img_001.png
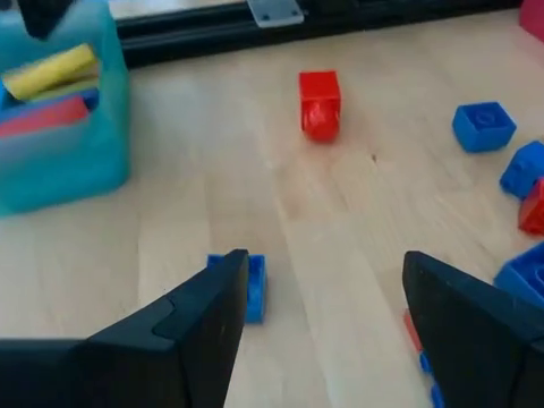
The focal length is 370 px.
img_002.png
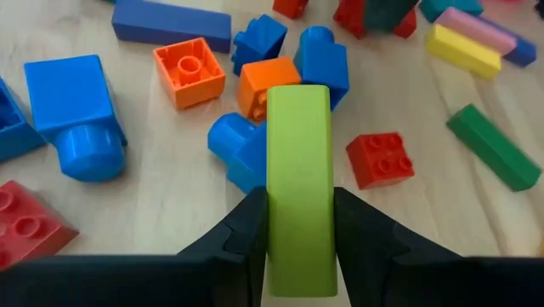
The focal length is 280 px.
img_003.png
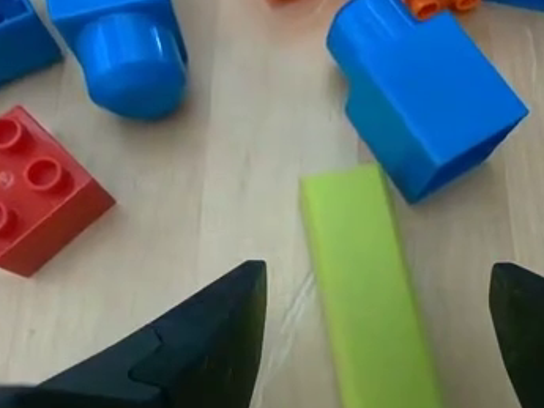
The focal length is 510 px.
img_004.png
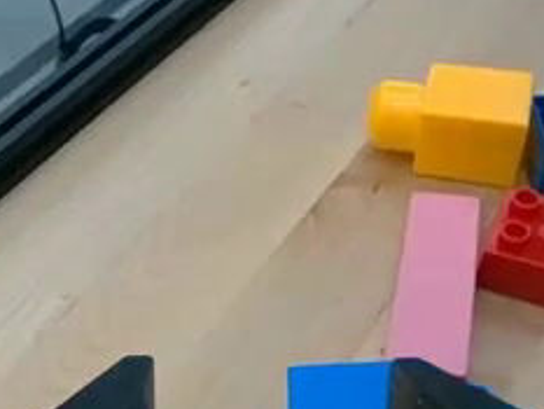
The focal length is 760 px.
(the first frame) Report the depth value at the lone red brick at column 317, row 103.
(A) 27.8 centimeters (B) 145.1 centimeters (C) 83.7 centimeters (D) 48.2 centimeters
(A)
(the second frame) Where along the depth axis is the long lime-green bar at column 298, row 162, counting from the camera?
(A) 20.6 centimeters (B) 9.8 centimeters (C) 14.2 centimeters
(B)
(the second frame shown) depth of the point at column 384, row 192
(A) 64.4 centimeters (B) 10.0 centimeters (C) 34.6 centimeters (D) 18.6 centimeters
(D)
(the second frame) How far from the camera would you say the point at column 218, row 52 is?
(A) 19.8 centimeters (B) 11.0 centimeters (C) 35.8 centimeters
(A)
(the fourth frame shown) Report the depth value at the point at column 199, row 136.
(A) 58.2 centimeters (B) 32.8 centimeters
(B)
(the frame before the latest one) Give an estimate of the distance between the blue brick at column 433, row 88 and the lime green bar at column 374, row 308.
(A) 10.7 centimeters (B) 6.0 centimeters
(B)
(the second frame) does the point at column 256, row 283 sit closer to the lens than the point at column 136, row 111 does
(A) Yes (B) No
(A)
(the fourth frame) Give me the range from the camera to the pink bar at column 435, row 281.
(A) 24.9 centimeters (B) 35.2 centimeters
(A)
